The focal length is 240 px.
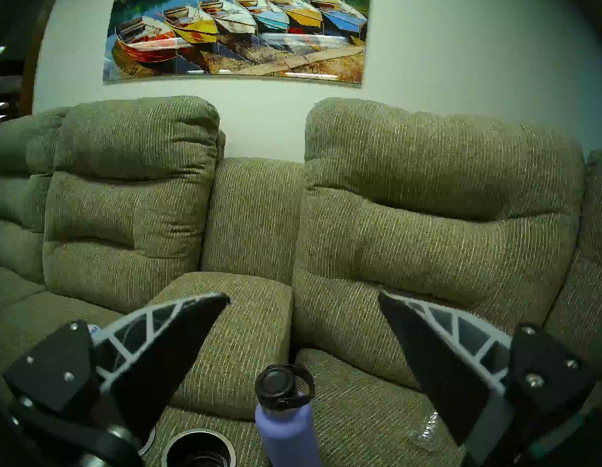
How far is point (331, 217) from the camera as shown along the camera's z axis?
0.59m

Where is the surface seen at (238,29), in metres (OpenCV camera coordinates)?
(-0.249, -0.810, 0.837)

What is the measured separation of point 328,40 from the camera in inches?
32.70

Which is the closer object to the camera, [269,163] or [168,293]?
[168,293]

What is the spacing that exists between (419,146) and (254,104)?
70.0 centimetres

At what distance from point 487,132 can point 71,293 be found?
1231mm

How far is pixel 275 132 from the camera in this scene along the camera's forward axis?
3.153 ft

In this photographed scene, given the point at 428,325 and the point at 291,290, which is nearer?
the point at 428,325

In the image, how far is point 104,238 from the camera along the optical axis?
660 millimetres

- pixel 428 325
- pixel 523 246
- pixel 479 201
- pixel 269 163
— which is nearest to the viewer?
pixel 428 325

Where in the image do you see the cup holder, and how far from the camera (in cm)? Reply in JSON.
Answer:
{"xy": [198, 455], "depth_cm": 31.2}

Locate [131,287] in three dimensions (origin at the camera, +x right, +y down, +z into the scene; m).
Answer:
(-0.470, 0.152, 0.619)

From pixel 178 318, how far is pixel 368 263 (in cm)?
53.8

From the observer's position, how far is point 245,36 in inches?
33.32

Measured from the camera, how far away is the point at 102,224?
638 millimetres

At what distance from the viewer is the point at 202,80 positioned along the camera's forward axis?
0.92 meters

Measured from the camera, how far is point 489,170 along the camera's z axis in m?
0.46

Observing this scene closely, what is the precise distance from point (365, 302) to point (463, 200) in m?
0.33
